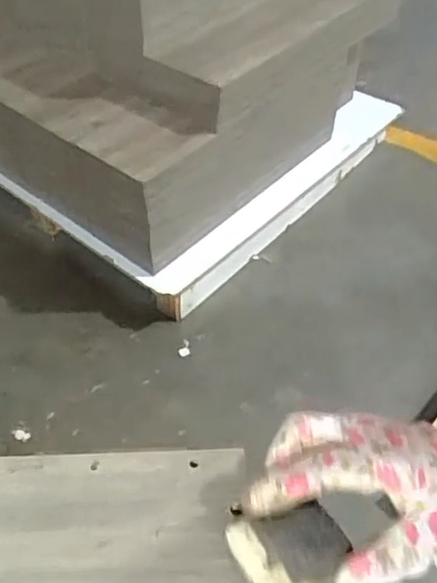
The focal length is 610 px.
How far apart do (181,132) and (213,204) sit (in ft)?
0.677

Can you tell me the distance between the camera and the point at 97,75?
4.658 feet

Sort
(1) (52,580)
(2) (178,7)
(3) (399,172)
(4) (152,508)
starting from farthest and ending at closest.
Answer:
(3) (399,172), (2) (178,7), (4) (152,508), (1) (52,580)

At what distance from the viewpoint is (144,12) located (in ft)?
4.364

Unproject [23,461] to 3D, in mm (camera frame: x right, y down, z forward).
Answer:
(-126, 109, 378)

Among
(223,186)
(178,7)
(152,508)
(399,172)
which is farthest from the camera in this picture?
(399,172)

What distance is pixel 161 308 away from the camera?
1.526 meters

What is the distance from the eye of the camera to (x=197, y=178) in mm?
1384

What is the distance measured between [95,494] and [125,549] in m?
0.038

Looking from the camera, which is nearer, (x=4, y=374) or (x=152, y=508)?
(x=152, y=508)

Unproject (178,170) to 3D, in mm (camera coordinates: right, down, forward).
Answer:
(-90, -265, 1319)

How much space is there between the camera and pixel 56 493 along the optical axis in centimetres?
36.7

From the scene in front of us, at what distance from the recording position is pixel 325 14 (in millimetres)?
1496

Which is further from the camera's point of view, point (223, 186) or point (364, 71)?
point (364, 71)

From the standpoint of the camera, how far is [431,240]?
5.779 feet

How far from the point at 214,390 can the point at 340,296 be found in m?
0.397

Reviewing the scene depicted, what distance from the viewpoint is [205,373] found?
4.774 feet

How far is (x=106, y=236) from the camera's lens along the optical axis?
4.877 feet

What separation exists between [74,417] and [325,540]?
112.1 cm

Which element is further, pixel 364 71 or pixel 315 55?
pixel 364 71

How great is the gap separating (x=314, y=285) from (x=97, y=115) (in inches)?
27.02

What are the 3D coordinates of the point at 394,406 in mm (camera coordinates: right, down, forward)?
(402, 266, 1463)

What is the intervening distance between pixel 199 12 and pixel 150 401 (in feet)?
2.938
